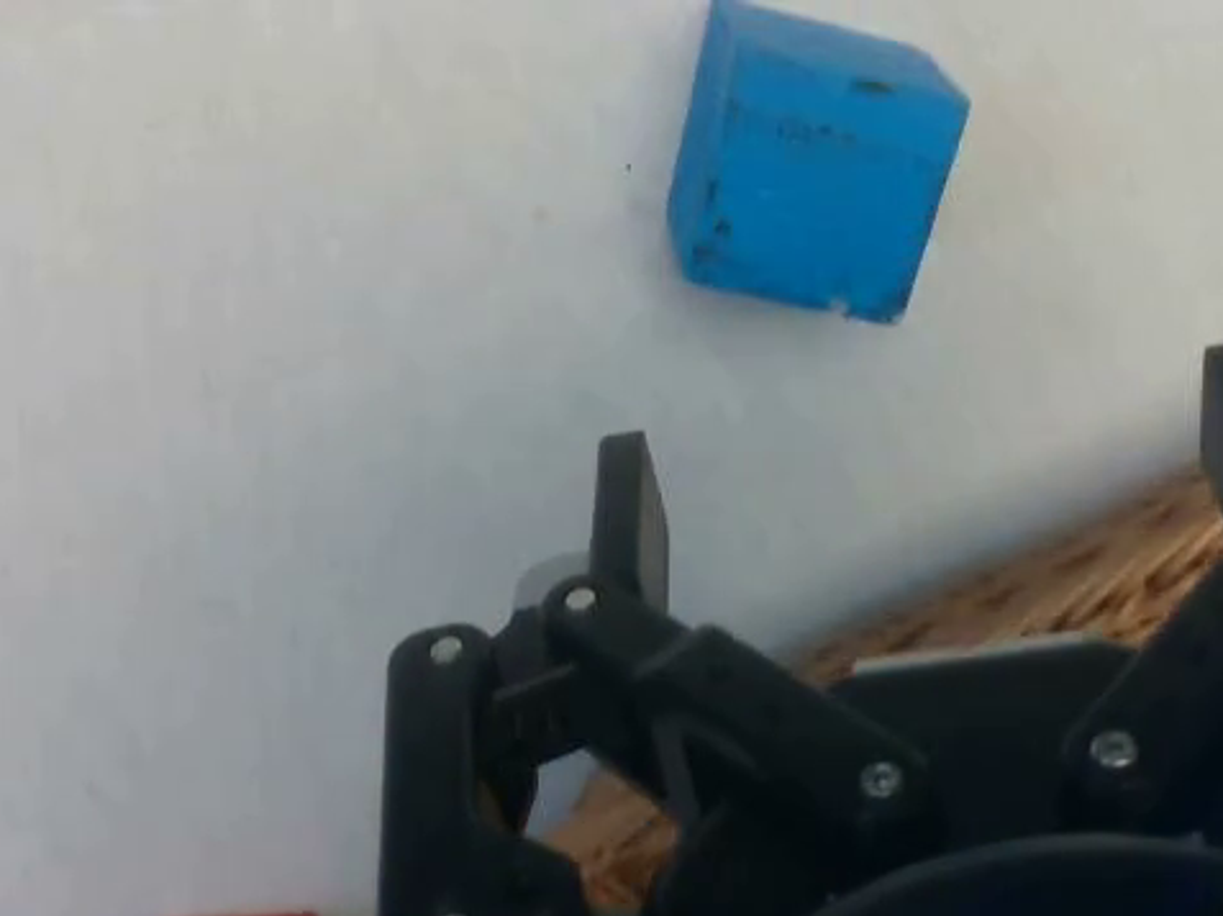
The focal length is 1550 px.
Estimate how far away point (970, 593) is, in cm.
41.7
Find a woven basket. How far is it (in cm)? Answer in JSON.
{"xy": [1119, 576], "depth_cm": 36.4}
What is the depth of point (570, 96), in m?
0.36
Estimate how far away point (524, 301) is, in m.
0.38
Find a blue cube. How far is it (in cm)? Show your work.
Location: (821, 134)
Edges: (685, 133), (939, 197)
Size in pixels = √((939 - 685)² + (197 - 133)²) = 262 px
Real size ≈ 5.8 cm
Distance from the camera = focal length · real size / size in pixels = 1550 · 5.8 / 262 = 34.3 cm
